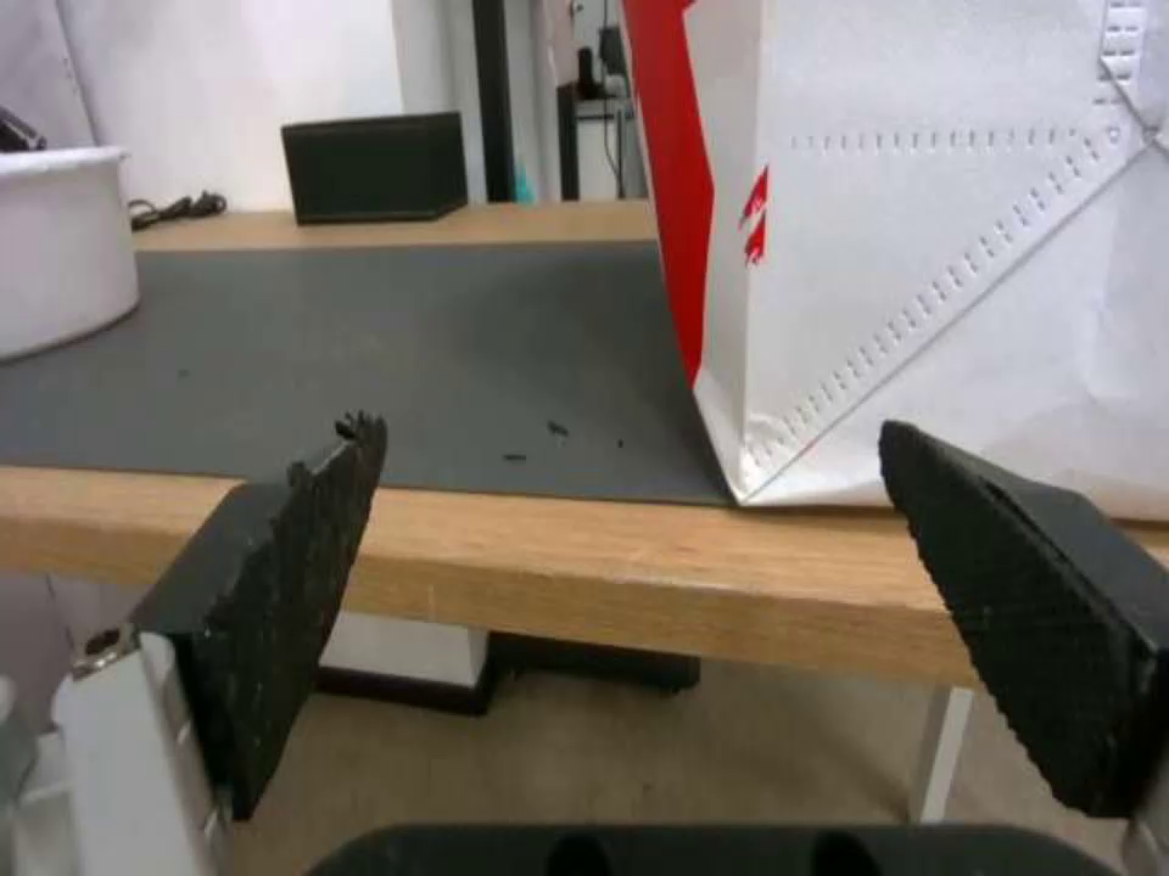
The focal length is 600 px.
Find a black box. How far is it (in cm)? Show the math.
Location: (396, 166)
Edge pixels: (289, 176), (464, 163)
Size in pixels = sqrt((464 - 289)^2 + (176 - 163)^2) = 175 px
Real size: about 23.0 cm
Distance = focal length * real size / size in pixels = 600 * 23.0 / 175 = 78.9 cm
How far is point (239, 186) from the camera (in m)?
0.95
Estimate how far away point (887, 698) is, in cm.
121.5
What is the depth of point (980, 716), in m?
1.13
